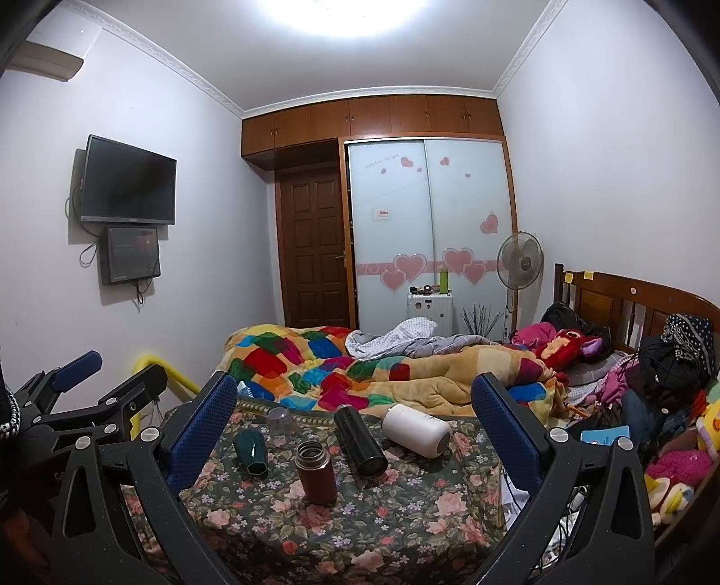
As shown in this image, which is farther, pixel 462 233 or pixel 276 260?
pixel 276 260

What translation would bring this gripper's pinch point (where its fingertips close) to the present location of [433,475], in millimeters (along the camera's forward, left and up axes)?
(294, -151, -293)

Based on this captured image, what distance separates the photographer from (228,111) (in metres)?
1.942

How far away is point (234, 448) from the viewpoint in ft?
1.733

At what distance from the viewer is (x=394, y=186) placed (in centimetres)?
220.4

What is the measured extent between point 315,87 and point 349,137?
58.4cm

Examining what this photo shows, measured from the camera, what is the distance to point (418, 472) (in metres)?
0.437

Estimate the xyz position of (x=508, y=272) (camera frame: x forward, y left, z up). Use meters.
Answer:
(1.687, -1.075, 0.171)

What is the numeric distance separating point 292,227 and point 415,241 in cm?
142.6

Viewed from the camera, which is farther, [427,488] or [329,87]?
[329,87]

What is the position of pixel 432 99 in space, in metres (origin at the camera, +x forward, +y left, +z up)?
(1.960, -0.732, 1.776)

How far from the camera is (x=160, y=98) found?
1104 mm

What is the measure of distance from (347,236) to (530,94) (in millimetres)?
1918

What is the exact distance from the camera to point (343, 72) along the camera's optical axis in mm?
1702

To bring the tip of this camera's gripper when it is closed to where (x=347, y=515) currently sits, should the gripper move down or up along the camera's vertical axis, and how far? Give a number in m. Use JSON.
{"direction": "down", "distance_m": 0.321}

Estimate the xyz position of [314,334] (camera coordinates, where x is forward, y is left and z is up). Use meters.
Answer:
(1.391, 0.184, -0.187)

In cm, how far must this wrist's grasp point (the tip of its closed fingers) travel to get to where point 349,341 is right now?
120.5

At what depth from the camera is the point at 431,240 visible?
222.9cm

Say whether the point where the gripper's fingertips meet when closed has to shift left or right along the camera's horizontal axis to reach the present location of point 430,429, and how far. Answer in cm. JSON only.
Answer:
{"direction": "right", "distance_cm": 14.6}

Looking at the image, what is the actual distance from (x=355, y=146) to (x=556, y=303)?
1.996m

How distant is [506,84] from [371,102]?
123.5 cm

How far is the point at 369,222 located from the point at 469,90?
5.332 feet

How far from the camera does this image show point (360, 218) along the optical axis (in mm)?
2298

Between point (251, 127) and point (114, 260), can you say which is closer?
point (114, 260)

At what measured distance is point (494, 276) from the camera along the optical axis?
216.7cm

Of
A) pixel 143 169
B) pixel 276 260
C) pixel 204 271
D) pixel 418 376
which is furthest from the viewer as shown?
pixel 276 260

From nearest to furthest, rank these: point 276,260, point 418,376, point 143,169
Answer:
point 418,376 → point 143,169 → point 276,260
